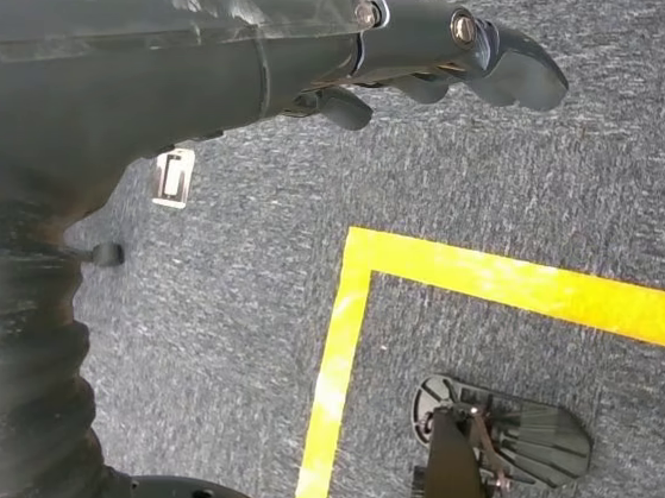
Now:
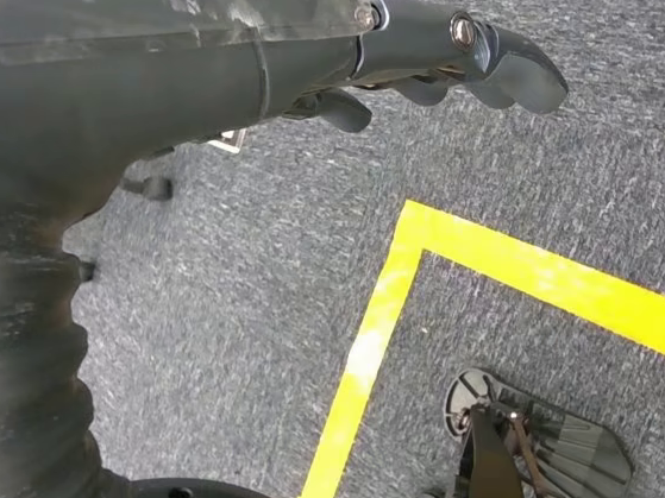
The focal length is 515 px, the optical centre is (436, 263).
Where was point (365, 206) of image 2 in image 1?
[312, 239]
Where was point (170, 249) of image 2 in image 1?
[128, 312]
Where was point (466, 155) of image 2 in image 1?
[399, 176]
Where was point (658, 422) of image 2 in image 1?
[607, 393]
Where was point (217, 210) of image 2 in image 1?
[170, 267]
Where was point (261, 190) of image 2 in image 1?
[211, 240]
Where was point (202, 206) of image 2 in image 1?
[155, 265]
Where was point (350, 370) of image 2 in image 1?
[318, 399]
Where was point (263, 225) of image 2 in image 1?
[217, 273]
